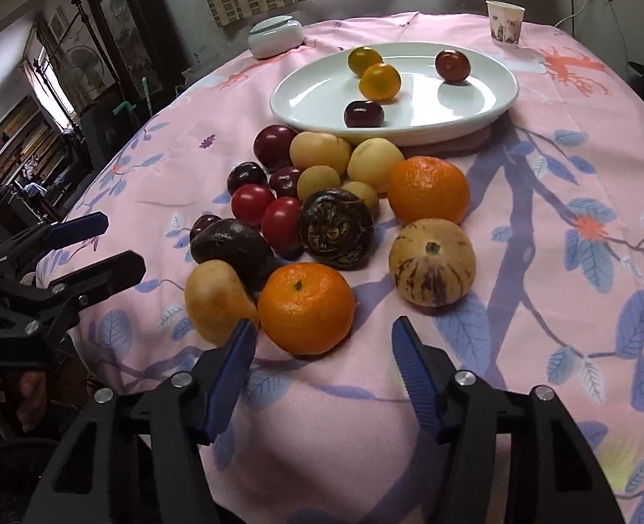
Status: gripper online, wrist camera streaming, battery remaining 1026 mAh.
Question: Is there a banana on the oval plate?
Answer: No, there is no banana on the plate.

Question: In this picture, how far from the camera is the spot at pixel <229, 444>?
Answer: 9.8 cm

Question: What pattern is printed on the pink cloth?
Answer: branches with bluish leaves

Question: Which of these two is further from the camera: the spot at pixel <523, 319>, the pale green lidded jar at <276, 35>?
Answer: the pale green lidded jar at <276, 35>

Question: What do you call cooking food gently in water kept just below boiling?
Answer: simmering

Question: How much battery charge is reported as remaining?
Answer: 1026 mAh

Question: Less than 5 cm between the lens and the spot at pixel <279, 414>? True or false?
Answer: false

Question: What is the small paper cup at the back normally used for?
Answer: holding drinks

